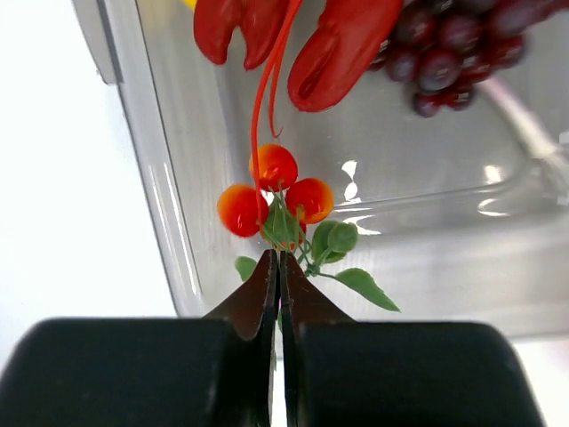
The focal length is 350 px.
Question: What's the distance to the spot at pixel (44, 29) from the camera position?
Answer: Approximately 0.258 m.

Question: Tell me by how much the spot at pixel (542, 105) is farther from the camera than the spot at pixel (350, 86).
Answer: Approximately 0.058 m.

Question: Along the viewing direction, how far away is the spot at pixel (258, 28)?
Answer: Approximately 0.175 m.

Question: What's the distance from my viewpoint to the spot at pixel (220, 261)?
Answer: Approximately 0.287 m.

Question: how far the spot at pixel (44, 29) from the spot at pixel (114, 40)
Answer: Approximately 0.139 m.

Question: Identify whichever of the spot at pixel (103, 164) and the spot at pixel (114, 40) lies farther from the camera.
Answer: The spot at pixel (103, 164).

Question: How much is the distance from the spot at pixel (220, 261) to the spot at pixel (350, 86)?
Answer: Approximately 0.173 m.

